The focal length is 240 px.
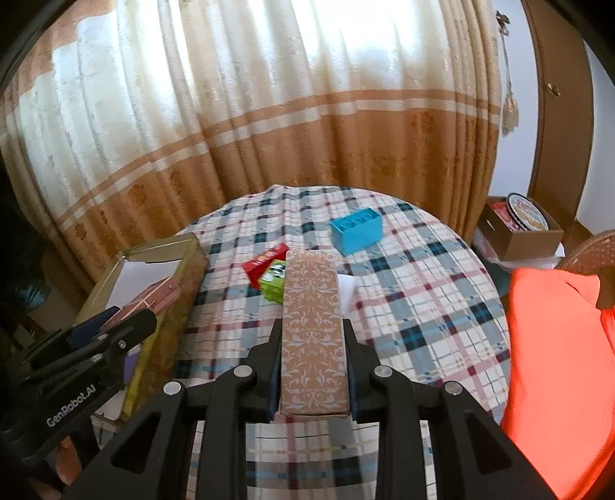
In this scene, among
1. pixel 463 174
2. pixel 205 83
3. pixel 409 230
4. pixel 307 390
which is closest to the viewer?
pixel 307 390

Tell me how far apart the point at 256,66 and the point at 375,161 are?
1.479 ft

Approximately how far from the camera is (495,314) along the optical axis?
0.608 ft

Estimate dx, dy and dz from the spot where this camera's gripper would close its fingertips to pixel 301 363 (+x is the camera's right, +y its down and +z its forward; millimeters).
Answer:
(-4, 1, -44)

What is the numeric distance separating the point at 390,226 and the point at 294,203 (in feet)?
0.606

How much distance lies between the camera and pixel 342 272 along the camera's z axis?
0.285 m

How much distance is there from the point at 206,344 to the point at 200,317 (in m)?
0.046

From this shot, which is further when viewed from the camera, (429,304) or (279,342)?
(429,304)

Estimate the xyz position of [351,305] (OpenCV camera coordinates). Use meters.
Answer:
(0.044, 0.043, 0.244)

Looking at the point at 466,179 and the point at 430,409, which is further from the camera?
the point at 466,179

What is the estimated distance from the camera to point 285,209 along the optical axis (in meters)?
0.407

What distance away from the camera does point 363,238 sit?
11.74 inches

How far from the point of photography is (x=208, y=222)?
43.2 centimetres

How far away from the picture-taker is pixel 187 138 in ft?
1.740

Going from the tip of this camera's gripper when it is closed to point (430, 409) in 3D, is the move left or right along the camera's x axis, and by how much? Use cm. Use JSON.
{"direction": "right", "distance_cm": 3.9}

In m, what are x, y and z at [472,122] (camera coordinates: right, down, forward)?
(0.499, -0.436, 0.496)

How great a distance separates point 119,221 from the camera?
65.5 cm

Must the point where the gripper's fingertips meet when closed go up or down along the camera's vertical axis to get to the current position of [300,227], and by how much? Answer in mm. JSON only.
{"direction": "up", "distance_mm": 96}

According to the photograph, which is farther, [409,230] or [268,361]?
[409,230]

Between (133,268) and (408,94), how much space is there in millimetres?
828

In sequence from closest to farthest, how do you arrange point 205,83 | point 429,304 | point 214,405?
point 214,405, point 429,304, point 205,83

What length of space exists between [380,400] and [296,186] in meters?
0.628

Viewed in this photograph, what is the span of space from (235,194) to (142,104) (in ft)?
1.342

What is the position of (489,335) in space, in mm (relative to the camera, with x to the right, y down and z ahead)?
(173, 68, 172)

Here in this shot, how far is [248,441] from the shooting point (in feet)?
0.510

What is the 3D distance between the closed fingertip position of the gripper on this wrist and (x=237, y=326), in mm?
154

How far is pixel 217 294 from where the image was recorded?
0.981ft
